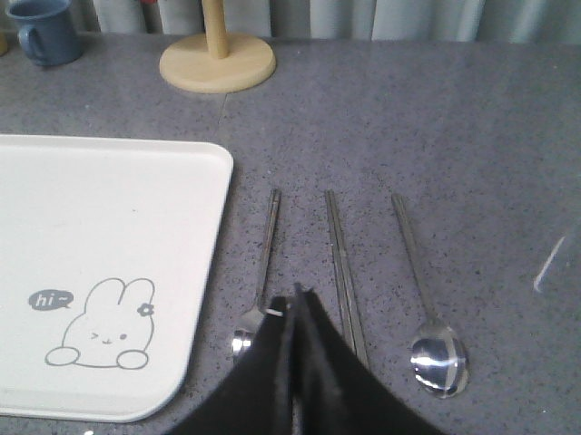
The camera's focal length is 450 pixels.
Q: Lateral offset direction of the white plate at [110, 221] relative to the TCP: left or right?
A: Left.
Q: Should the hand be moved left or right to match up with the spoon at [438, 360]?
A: Right.
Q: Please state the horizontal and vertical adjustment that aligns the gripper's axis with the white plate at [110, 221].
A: 15.8 centimetres left and 7.6 centimetres down.
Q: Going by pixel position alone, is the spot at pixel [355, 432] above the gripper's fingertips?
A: No.
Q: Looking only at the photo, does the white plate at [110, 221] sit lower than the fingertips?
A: No.
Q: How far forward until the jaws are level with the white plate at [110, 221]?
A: Roughly 25.8 centimetres.
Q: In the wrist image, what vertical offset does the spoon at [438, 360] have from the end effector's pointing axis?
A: 12.9 centimetres down.
